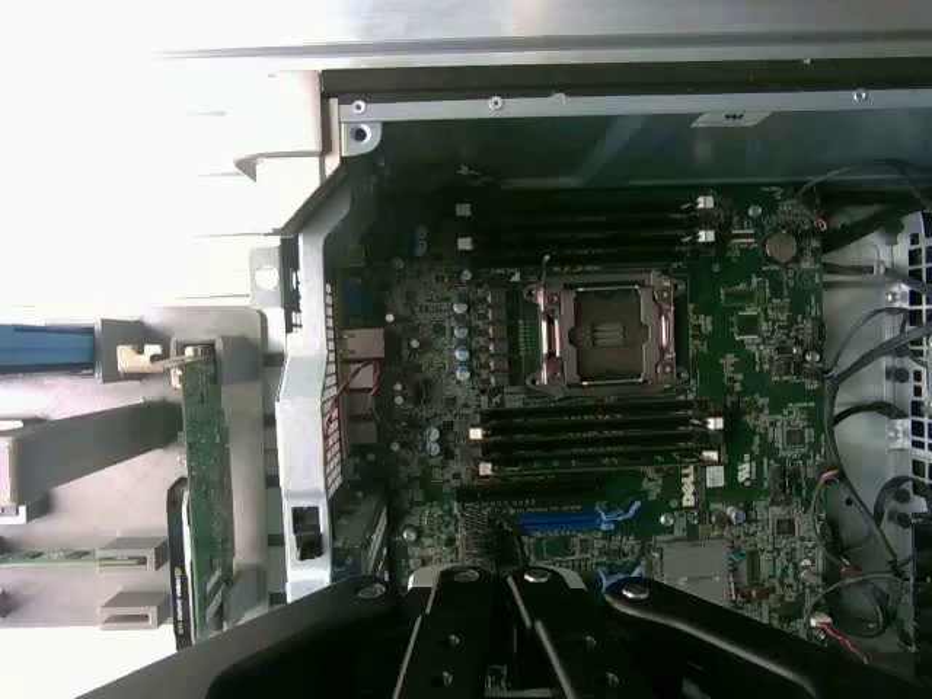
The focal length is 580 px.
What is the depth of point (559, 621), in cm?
9.0
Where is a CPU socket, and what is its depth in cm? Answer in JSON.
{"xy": [606, 324], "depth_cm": 36.0}
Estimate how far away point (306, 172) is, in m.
0.208
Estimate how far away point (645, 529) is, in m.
0.367
